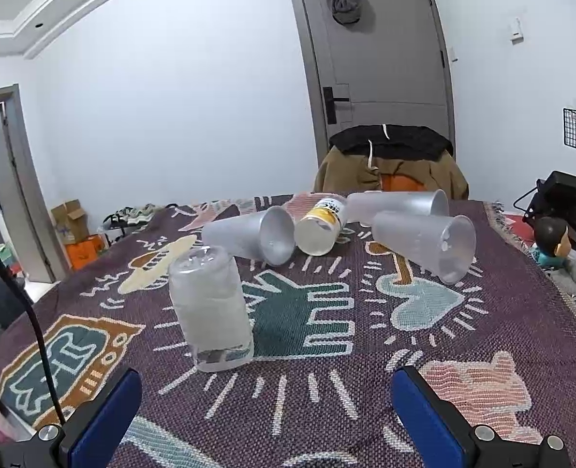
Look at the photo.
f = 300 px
The straight-line distance between the yellow label located at (324, 215) and the spot at (92, 107) is 235.4 cm.
From the viewpoint of this photo, the spot at (403, 290) is 34.3 cm away.
The depth of the frosted plastic cup located at (236, 236) is 43.9 cm.
Of the spot at (507, 319) and the yellow label located at (324, 215), the more remote from the camera is the yellow label located at (324, 215).
The photo places the spot at (92, 107) at a depth of 185.2 cm.
